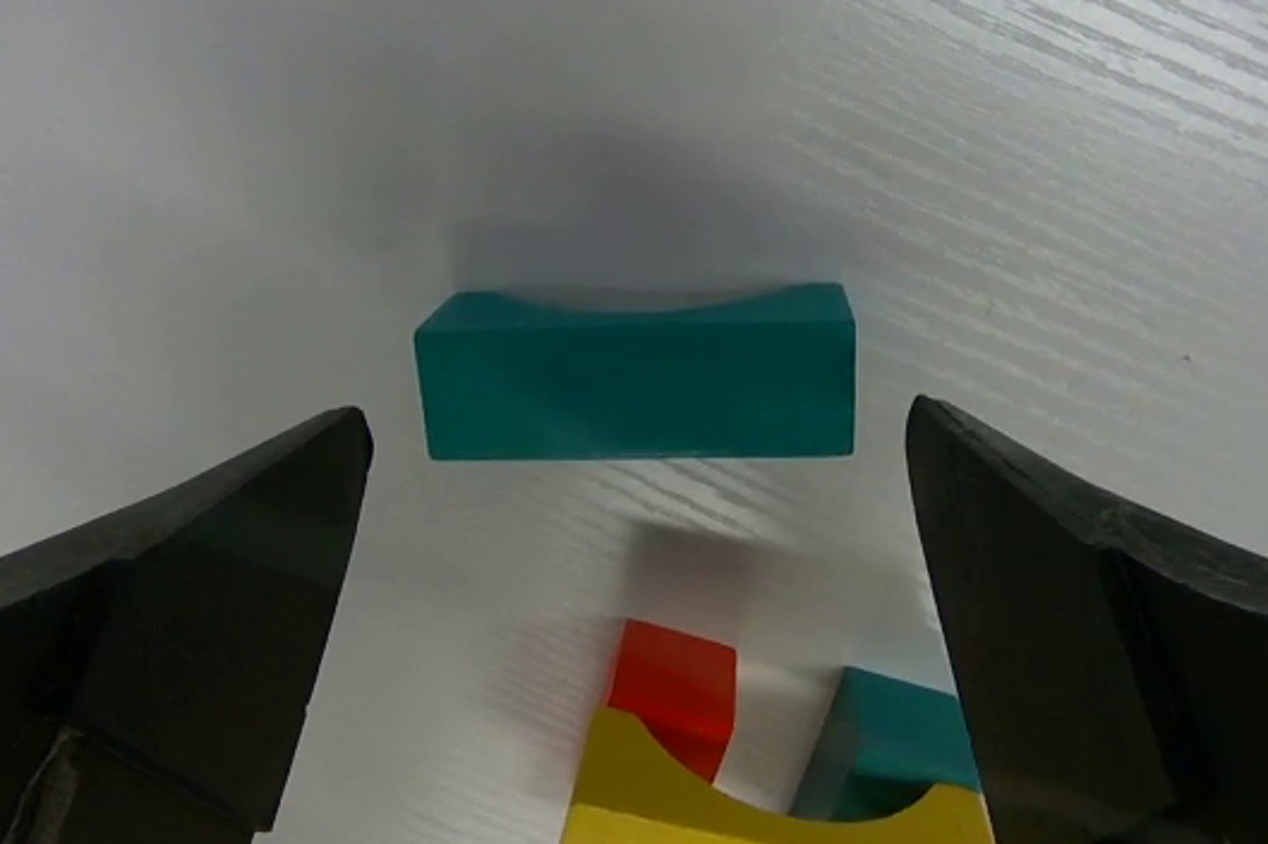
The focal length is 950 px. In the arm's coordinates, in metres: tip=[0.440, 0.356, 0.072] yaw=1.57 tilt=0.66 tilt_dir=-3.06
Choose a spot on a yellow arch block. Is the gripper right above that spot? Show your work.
Yellow arch block: at (641, 811)
Going straight down, the gripper lands at: (643, 399)
Gap right in the picture ≈ 0.000 m
Gap up in the picture ≈ -0.067 m
Picture right, in the arm's axes = (cos(yaw), sin(yaw)) = (cos(1.57), sin(1.57)) = (0.001, 1.000)
Picture up, in the arm's axes = (-sin(yaw), cos(yaw)) = (-1.000, 0.001)
Move = gap right × picture right + gap up × picture up = 0.000 × (0.001, 1.000) + (-0.067) × (-1.000, 0.001) = (0.067, 0.000) m
New position = tip + move = (0.440, 0.356) + (0.067, 0.000) = (0.507, 0.356) m
Length of the move = √(0.067² + 0.000²) = 0.067 m
Lined up (within 0.02 m)? 0.067 ≥ 0.02, so no
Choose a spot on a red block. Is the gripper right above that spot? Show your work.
Red block: at (672, 679)
Going straight down, the gripper lands at: (643, 399)
Gap right in the picture ≈ 0.003 m
Gap up in the picture ≈ -0.063 m
Picture right, in the arm's axes = (cos(yaw), sin(yaw)) = (cos(1.57), sin(1.57)) = (0.001, 1.000)
Picture up, in the arm's axes = (-sin(yaw), cos(yaw)) = (-1.000, 0.001)
Move = gap right × picture right + gap up × picture up = 0.003 × (0.001, 1.000) + (-0.063) × (-1.000, 0.001) = (0.063, 0.003) m
New position = tip + move = (0.440, 0.356) + (0.063, 0.003) = (0.503, 0.359) m
Length of the move = √(0.063² + 0.003²) = 0.063 m
Lined up (within 0.02 m)? 0.063 ≥ 0.02, so no
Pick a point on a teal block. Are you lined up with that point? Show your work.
Teal block: at (751, 377)
Going straight down, the gripper lands at: (643, 399)
Gap right in the picture ≈ 0.019 m
Gap up in the picture ≈ 0.004 m
Picture right, in the arm's axes = (cos(yaw), sin(yaw)) = (cos(1.57), sin(1.57)) = (0.001, 1.000)
Picture up, in the arm's axes = (-sin(yaw), cos(yaw)) = (-1.000, 0.001)
Move = gap right × picture right + gap up × picture up = 0.019 × (0.001, 1.000) + 0.004 × (-1.000, 0.001) = (-0.004, 0.019) m
New position = tip + move = (0.440, 0.356) + (-0.004, 0.019) = (0.436, 0.375) m
Length of the move = √((-0.004)² + 0.019²) = 0.019 m
Lined up (within 0.02 m)? 0.019 < 0.02, so yes
